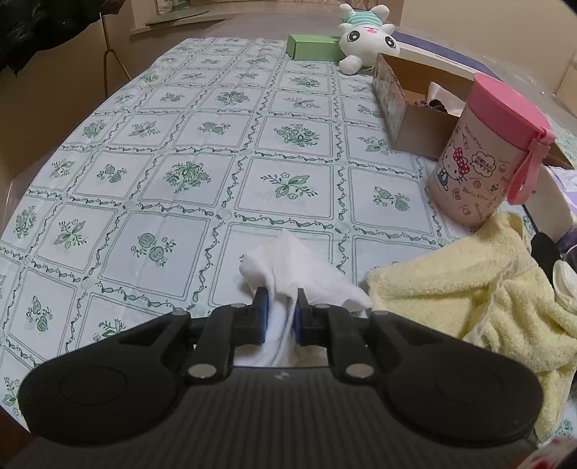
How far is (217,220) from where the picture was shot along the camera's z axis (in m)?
0.22

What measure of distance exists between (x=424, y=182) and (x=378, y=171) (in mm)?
58

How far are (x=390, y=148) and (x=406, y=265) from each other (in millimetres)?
161

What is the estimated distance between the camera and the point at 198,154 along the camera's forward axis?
0.906 feet

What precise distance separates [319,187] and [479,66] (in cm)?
68.0

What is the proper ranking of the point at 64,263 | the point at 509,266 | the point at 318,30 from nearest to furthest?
1. the point at 509,266
2. the point at 64,263
3. the point at 318,30

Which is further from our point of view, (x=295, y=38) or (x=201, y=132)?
(x=295, y=38)

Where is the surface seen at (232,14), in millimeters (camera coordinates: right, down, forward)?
(-247, -1091, 1035)

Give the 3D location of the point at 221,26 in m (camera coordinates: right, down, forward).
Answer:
(-0.207, -0.700, 0.723)

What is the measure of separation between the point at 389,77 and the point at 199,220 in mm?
311

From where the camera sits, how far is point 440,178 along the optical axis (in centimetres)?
24.1

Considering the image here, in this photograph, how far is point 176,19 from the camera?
1044 mm

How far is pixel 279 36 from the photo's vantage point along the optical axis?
23.63 inches

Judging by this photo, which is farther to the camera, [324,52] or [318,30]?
[318,30]

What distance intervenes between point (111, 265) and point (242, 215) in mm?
123

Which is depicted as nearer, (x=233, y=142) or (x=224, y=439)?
(x=224, y=439)

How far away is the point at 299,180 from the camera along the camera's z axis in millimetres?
255

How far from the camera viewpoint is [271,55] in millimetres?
489

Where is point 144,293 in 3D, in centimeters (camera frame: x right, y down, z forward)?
(-10.3, 4.9, 18.1)

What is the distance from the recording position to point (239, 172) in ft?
0.85

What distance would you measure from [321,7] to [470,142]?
5.568 feet

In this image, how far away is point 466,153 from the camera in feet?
0.64

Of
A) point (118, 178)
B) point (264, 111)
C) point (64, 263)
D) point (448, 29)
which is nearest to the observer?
point (64, 263)
